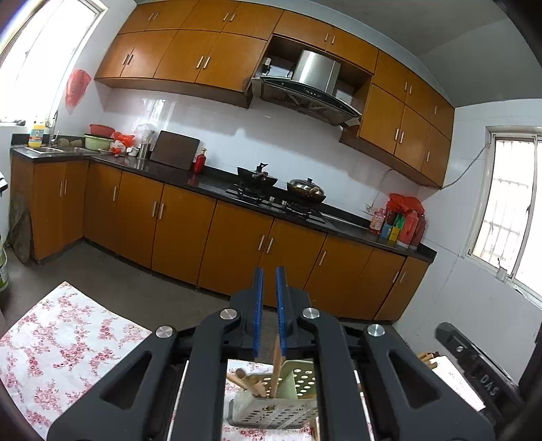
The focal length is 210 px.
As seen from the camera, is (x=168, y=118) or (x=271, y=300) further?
(x=168, y=118)

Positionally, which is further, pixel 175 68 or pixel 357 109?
pixel 357 109

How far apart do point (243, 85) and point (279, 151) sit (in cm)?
67.4

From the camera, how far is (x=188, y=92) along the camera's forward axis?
150.9 cm

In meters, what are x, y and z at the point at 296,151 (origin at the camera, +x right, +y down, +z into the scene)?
(0.234, -0.613, 1.792)

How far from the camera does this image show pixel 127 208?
1.25 metres

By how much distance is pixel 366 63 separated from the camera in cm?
127.1

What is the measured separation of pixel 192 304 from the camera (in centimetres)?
129.6

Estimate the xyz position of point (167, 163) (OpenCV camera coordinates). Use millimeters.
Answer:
(-919, -508, 1652)

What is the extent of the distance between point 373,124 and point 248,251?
4.530ft

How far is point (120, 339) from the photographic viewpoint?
0.27 m

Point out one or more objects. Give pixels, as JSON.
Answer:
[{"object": "wooden chopstick", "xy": [276, 363]}, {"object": "pale perforated utensil holder", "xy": [271, 410]}]

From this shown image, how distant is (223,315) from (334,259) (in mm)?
1460

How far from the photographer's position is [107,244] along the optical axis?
1.30m

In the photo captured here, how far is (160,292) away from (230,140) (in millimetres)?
1361

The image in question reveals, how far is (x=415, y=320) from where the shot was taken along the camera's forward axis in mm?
1455

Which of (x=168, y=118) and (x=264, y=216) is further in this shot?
(x=168, y=118)

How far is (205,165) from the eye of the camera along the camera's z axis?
69.50 inches
